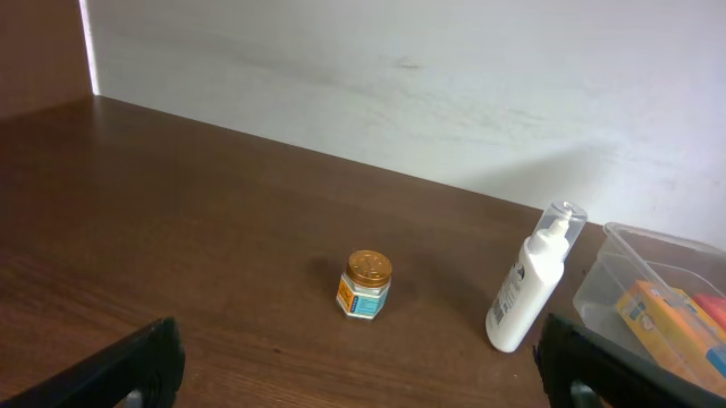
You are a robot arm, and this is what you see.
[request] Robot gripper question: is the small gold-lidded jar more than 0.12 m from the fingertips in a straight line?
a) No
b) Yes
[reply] b
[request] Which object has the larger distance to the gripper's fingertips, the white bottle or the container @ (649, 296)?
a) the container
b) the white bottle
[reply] a
